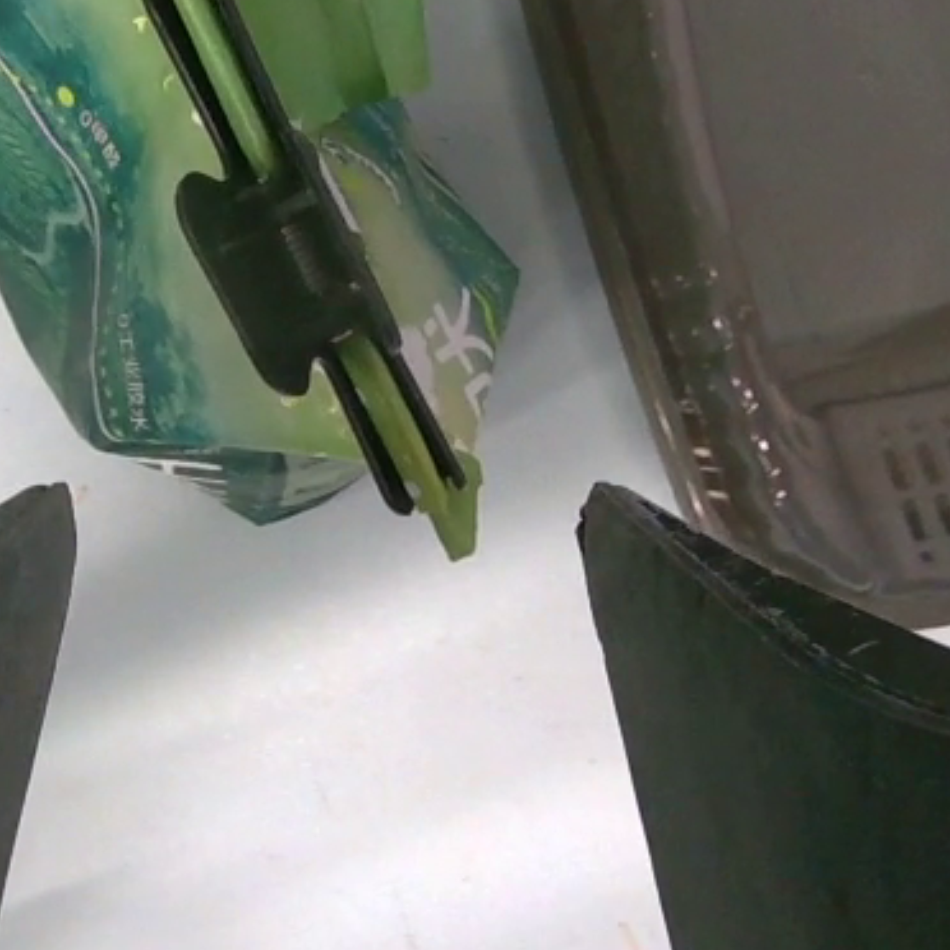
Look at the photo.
1. How far in front of the tool tip does the black clip seen at x=279, y=254 sit along the gripper's pointing direction, ignoring sideways offset, in cm? Round it.
4 centimetres
2. Is my end effector aligned on the black clip seen at x=279, y=254 inside 4.6 centimetres?
Yep
